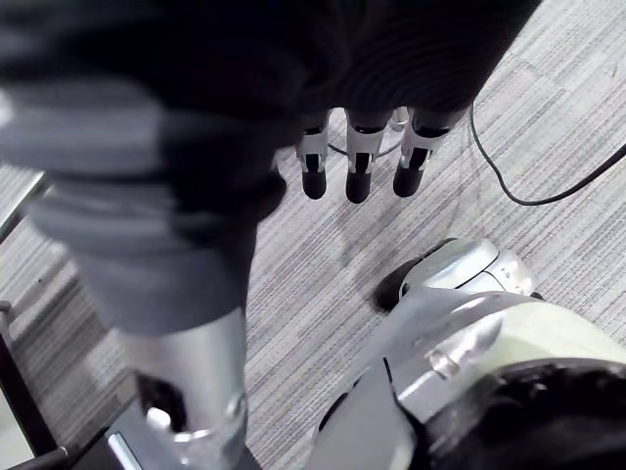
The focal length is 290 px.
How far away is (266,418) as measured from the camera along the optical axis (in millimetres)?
564

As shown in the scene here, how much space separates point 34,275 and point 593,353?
983 millimetres

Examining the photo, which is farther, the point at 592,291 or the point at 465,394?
the point at 592,291

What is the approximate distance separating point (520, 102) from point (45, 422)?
47.05 inches

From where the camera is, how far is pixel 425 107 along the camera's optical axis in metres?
0.098

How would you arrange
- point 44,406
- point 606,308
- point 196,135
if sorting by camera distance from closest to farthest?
point 196,135 → point 606,308 → point 44,406

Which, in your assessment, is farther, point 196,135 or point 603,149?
point 603,149

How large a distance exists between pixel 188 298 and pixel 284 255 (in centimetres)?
53.4

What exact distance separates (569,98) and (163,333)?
760 mm

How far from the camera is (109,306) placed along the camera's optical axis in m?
0.061

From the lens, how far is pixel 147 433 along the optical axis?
459 millimetres

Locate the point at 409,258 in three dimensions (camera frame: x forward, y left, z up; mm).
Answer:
(555, -196, -20)

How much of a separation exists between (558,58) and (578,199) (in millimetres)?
274

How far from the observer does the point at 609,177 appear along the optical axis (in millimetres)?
508

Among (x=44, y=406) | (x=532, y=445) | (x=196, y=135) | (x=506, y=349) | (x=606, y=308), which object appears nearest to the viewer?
(x=196, y=135)

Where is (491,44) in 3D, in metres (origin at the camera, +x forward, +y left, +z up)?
(0.073, -0.046, 0.050)

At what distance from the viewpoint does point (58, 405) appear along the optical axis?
0.661 metres

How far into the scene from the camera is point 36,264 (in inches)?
28.58

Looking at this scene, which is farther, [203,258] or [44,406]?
[44,406]

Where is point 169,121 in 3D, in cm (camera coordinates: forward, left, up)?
(4.7, 2.1, 2.0)

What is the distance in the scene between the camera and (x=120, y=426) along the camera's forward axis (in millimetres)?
470

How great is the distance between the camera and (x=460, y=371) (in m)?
0.136

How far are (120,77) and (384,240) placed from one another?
1.818 feet
